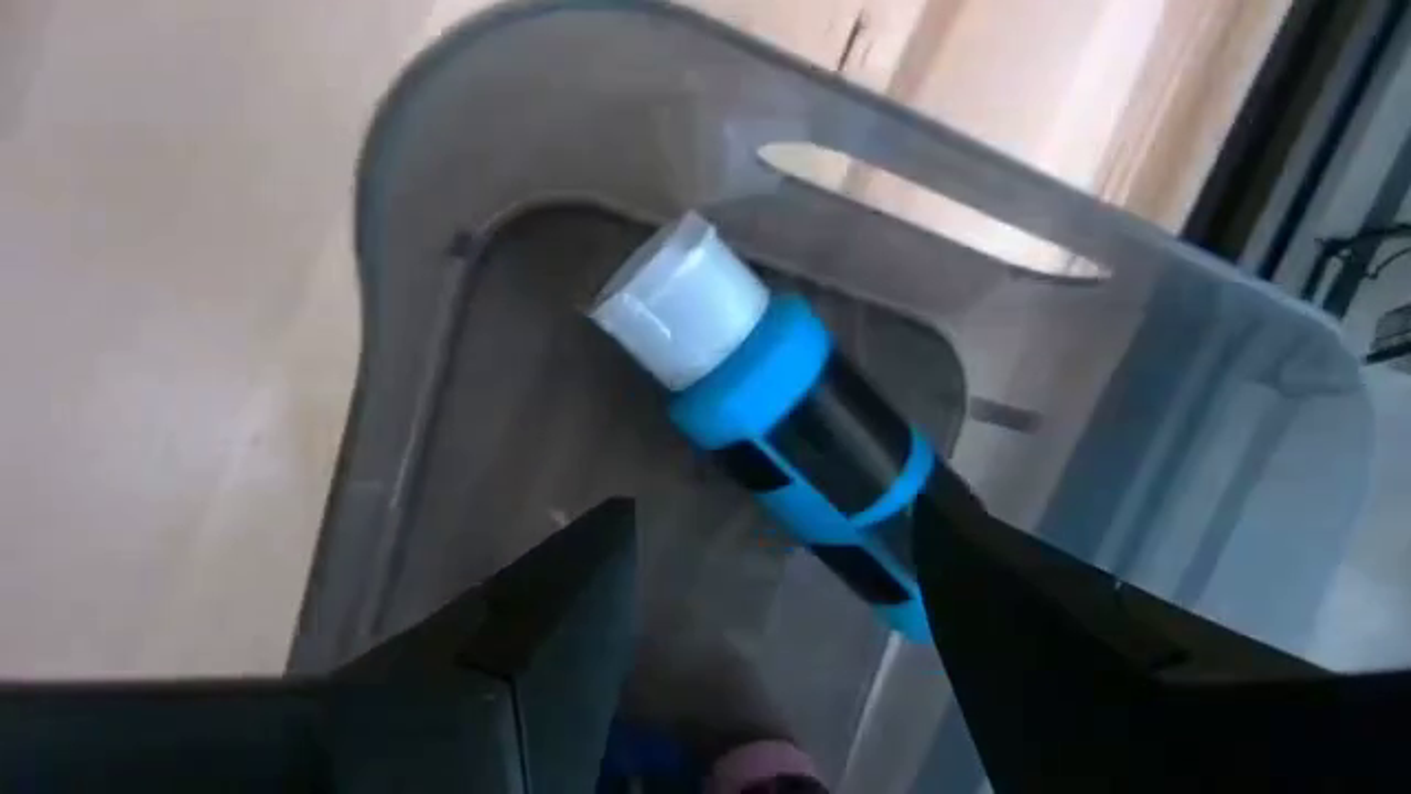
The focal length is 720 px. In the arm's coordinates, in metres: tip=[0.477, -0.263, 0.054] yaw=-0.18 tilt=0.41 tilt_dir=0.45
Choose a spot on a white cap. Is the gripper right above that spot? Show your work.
White cap: at (684, 298)
Where the gripper would land: (736, 484)
Error right in the picture ≈ -0.011 m
Error up in the picture ≈ 0.034 m
Picture right, in the arm's axes = (cos(yaw), sin(yaw)) = (cos(-0.18), sin(-0.18)) = (0.984, -0.179)
Picture up, in the arm's axes = (-sin(yaw), cos(yaw)) = (0.179, 0.984)
Move = error right × picture right + error up × picture up = -0.011 × (0.984, -0.179) + 0.034 × (0.179, 0.984) = (-0.005, 0.035) m
Target = tip + move = (0.477, -0.263) + (-0.005, 0.035) = (0.472, -0.228) m
Distance to move = √((-0.005)² + 0.035²) = 0.035 m
Lined up (within 0.02 m)? 0.035 ≥ 0.02, so no
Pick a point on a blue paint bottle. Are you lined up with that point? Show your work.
Blue paint bottle: at (790, 420)
Where the gripper would land: (736, 484)
Error right in the picture ≈ 0.007 m
Error up in the picture ≈ 0.012 m
Picture right, in the arm's axes = (cos(yaw), sin(yaw)) = (cos(-0.18), sin(-0.18)) = (0.984, -0.179)
Picture up, in the arm's axes = (-sin(yaw), cos(yaw)) = (0.179, 0.984)
Move = error right × picture right + error up × picture up = 0.007 × (0.984, -0.179) + 0.012 × (0.179, 0.984) = (0.009, 0.011) m
Target = tip + move = (0.477, -0.263) + (0.009, 0.011) = (0.486, -0.252) m
Distance to move = √(0.009² + 0.011²) = 0.014 m
Lined up (within 0.02 m)? 0.014 < 0.02, so yes
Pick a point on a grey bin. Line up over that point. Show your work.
Grey bin: at (580, 120)
Where the gripper would land: (736, 484)
Error right in the picture ≈ -0.024 m
Error up in the picture ≈ 0.068 m
Picture right, in the arm's axes = (cos(yaw), sin(yaw)) = (cos(-0.18), sin(-0.18)) = (0.984, -0.179)
Picture up, in the arm's axes = (-sin(yaw), cos(yaw)) = (0.179, 0.984)
Move = error right × picture right + error up × picture up = -0.024 × (0.984, -0.179) + 0.068 × (0.179, 0.984) = (-0.011, 0.071) m
Target = tip + move = (0.477, -0.263) + (-0.011, 0.071) = (0.466, -0.192) m
Distance to move = √((-0.011)² + 0.071²) = 0.072 m
Lined up already (within 0.02 m)? 0.072 ≥ 0.02, so no
